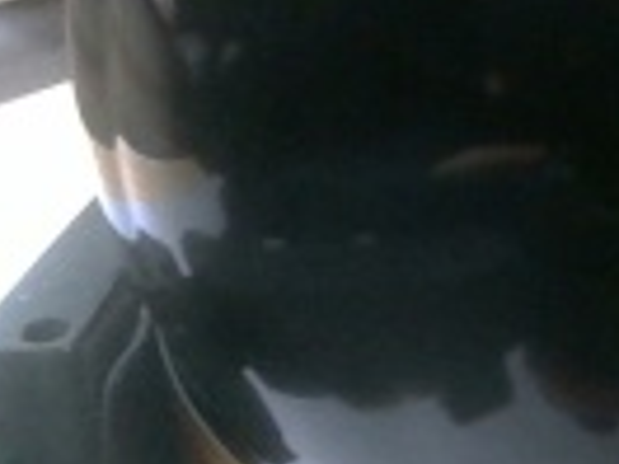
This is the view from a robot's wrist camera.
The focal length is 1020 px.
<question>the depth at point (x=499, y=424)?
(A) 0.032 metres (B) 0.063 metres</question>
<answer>B</answer>
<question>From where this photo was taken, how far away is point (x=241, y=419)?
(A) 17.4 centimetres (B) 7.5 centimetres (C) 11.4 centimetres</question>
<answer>B</answer>
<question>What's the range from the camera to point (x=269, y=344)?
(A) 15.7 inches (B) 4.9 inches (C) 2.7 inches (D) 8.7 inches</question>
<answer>C</answer>
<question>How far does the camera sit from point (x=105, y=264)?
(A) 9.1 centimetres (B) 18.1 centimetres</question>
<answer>A</answer>
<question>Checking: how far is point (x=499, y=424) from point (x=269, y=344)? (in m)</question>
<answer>0.016 metres</answer>
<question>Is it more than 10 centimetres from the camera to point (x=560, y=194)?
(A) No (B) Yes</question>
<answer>A</answer>
